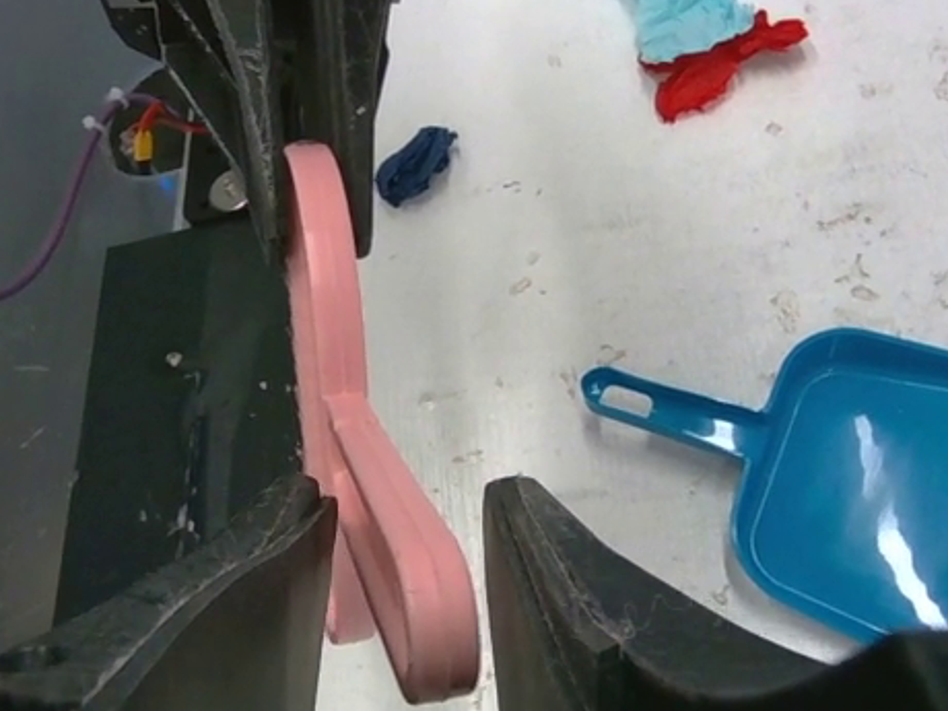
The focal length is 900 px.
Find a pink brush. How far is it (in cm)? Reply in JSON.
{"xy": [394, 561], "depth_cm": 11.4}
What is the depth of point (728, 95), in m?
0.45
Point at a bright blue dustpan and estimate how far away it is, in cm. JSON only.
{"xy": [911, 448], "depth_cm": 35.3}
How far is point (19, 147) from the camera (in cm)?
61.3
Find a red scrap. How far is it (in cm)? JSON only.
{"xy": [699, 73], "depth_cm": 45.2}
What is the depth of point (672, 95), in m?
0.45
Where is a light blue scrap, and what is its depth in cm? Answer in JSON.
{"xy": [693, 15], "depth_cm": 46.4}
